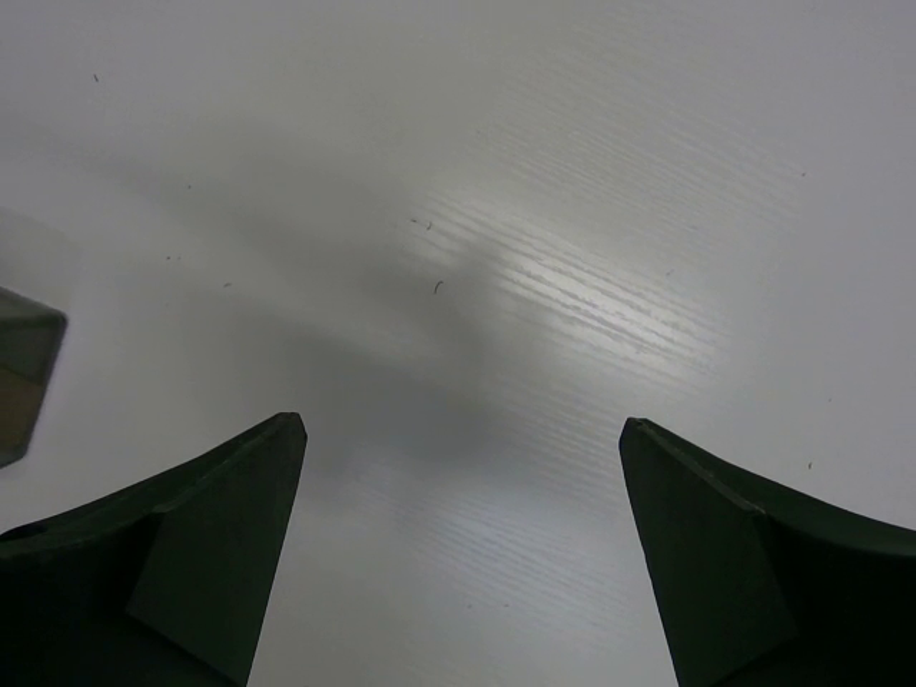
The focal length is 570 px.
Where is the tray at (19, 375) left-right relative to the gripper fingers, and how far?
A. 7.3 inches left
B. 7.3 inches right
A
camera to the tray at (19, 375) distance pls
A. 4.7 inches
B. 9.2 inches
B
